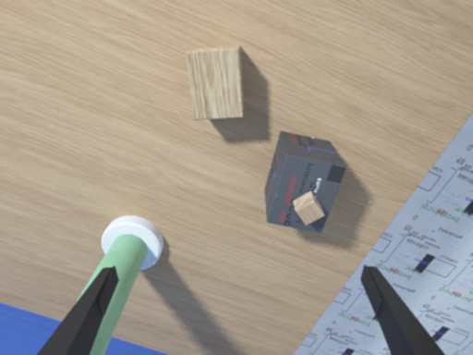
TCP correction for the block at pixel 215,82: 2.4 cm left, 0.2 cm up
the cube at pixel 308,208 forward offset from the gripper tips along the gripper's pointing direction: 20.2 cm
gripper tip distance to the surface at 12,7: 43.3 cm
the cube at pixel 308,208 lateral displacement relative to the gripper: 7.4 cm right
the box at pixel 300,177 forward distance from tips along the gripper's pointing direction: 22.7 cm
